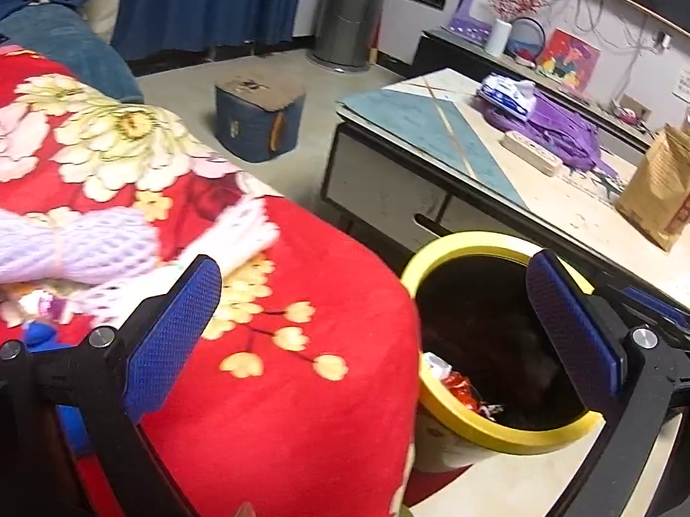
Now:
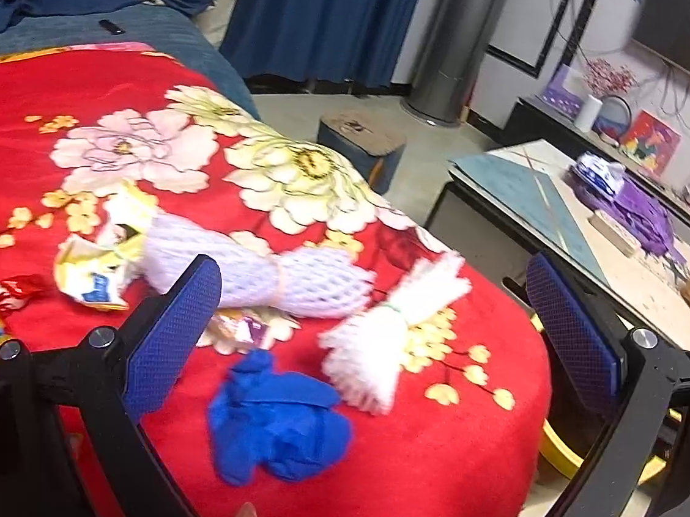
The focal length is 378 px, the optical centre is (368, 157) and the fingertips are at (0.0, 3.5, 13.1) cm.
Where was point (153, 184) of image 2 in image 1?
out of view
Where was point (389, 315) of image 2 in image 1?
[163, 274]
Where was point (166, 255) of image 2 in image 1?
out of view
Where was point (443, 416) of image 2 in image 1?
[239, 392]
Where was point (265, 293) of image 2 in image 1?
[40, 264]
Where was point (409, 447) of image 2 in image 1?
[194, 430]
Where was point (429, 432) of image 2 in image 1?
[220, 412]
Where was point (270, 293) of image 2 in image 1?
[46, 263]
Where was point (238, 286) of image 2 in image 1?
[7, 258]
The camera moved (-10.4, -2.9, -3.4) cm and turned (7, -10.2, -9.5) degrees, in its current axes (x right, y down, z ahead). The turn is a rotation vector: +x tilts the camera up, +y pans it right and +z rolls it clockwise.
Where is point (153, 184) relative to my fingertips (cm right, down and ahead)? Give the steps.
Match in image 1: out of view, so can't triangulate
Depth ≈ 28.8 cm
Right of the camera ≈ -18.6 cm
Down from the camera ≈ 2.3 cm
Offset = (right, down, depth) - fingertips = (-18.6, 2.3, 28.8) - (0.0, 3.5, 13.1) = (-18.6, -1.2, 15.7) cm
Between the fingers? no
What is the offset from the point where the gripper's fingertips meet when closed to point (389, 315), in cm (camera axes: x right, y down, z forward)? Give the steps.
Match in image 1: (163, 274)
Lens distortion: too large to triangulate
Depth ≈ 22.7 cm
Right of the camera ≈ 1.3 cm
Down from the camera ≈ 10.1 cm
Offset = (right, down, depth) - fingertips = (1.3, 10.1, 22.7) - (0.0, 3.5, 13.1) = (1.3, 6.6, 9.6) cm
Between the fingers? no
